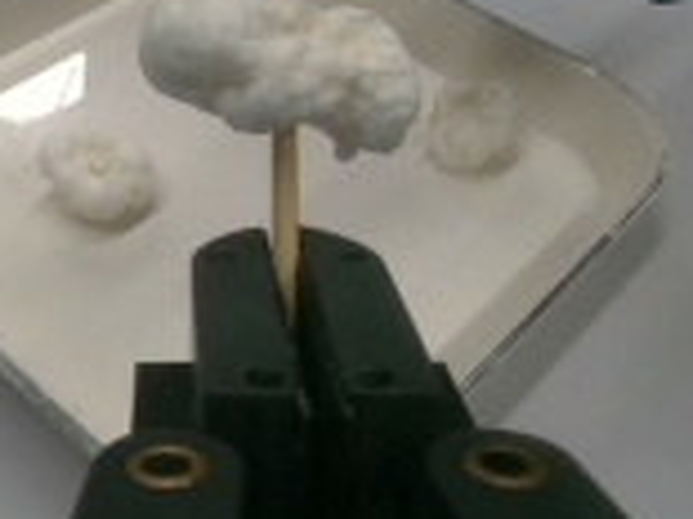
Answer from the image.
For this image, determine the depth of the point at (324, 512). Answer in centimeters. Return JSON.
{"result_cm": 8.3}

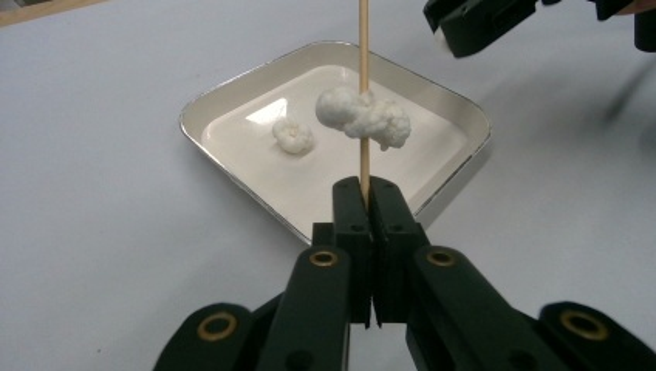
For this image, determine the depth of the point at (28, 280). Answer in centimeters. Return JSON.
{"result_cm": 14.8}

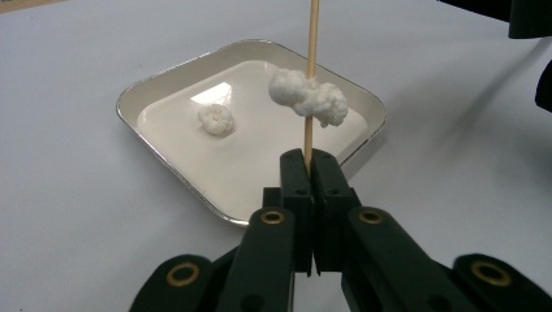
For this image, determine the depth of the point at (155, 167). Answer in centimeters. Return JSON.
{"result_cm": 17.9}

